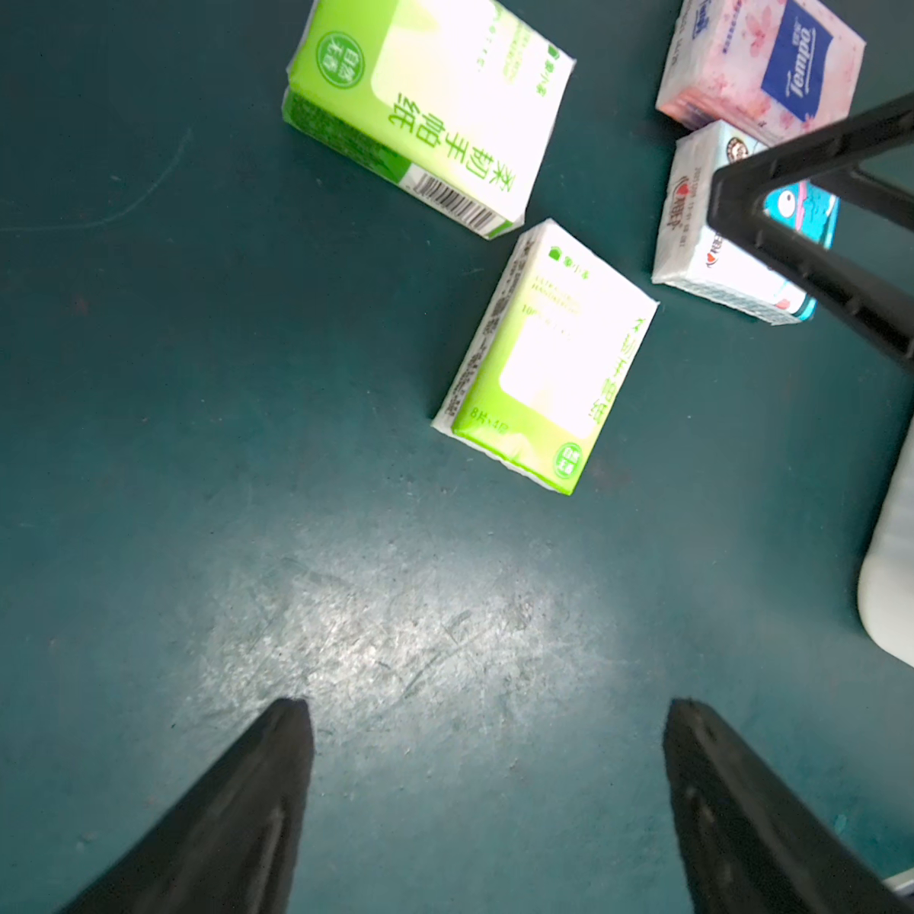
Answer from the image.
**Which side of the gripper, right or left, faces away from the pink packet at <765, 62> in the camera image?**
left

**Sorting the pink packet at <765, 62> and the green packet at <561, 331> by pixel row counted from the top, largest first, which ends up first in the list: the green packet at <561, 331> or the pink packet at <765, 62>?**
the green packet

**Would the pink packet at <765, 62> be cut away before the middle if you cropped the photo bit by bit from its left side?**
no

